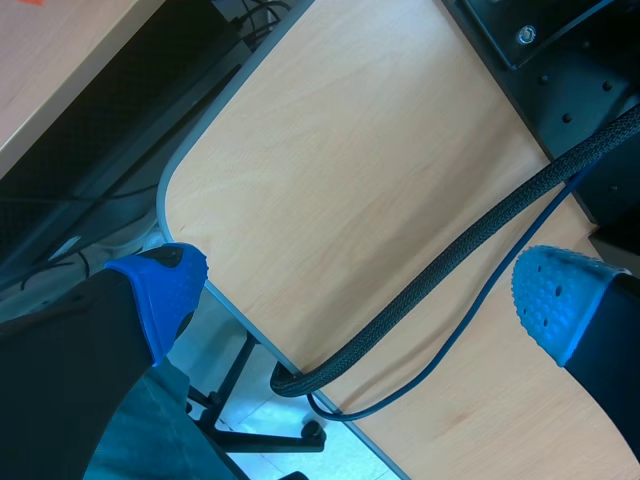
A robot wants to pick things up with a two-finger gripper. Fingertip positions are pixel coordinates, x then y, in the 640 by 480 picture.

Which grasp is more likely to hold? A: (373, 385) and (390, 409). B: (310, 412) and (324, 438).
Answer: A

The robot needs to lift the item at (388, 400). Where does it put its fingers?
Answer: [[367, 388], [382, 414]]

